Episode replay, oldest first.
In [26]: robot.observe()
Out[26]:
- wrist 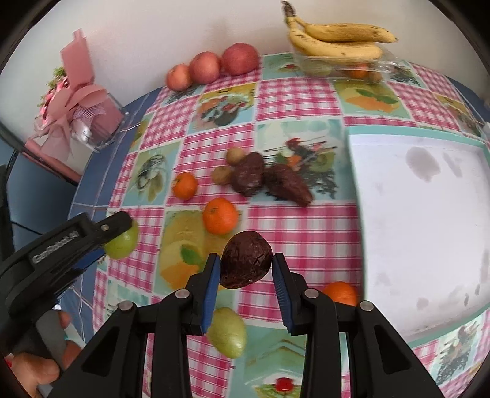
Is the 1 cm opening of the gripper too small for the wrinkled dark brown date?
Yes.
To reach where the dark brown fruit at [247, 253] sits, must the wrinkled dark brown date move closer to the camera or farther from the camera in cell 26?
Closer.
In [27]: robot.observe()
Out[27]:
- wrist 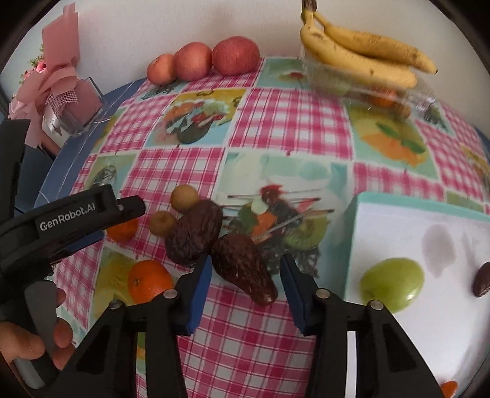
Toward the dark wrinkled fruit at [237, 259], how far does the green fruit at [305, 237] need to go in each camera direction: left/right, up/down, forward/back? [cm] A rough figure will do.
5 cm left, 1 cm down, 3 cm back.
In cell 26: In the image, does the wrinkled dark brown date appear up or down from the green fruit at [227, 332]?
Up.
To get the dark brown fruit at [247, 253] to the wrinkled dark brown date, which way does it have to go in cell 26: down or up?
Up.
